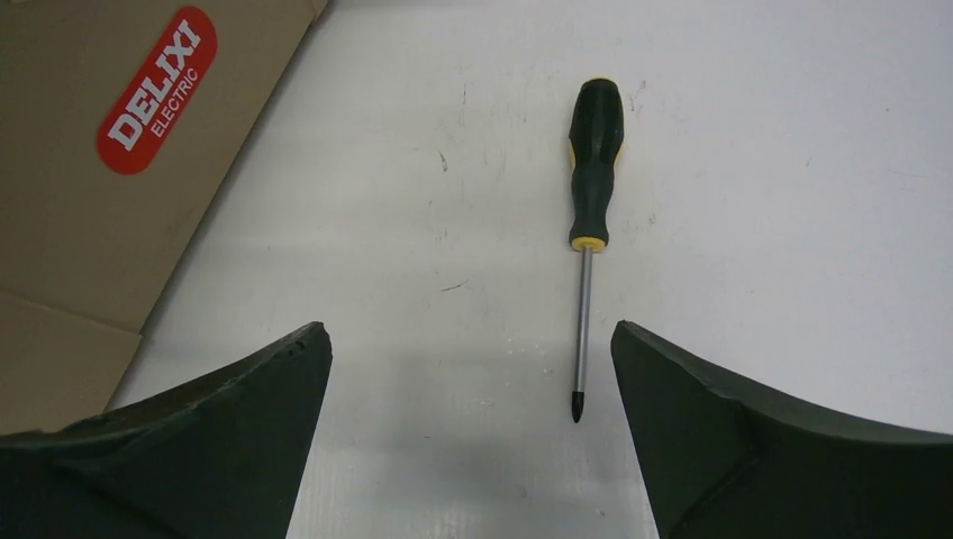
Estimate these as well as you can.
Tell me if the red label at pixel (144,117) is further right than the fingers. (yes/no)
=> No
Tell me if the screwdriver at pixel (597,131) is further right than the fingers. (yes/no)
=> Yes
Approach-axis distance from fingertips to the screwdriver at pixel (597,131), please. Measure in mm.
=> Around 107 mm forward.
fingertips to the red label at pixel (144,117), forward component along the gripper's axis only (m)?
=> Around 0.090 m to go.
